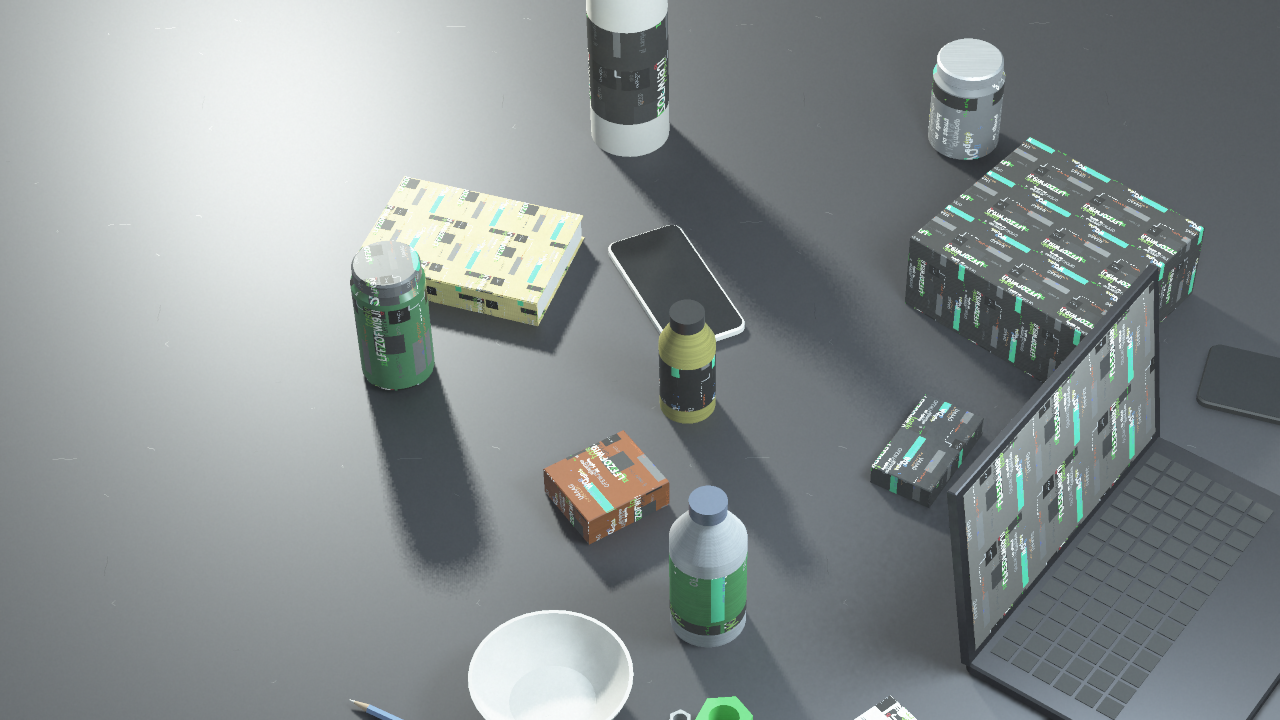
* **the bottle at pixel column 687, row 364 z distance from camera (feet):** 7.0
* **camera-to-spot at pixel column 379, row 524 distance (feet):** 6.9
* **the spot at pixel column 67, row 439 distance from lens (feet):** 7.1
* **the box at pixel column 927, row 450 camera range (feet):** 7.0
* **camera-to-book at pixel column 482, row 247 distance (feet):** 7.5
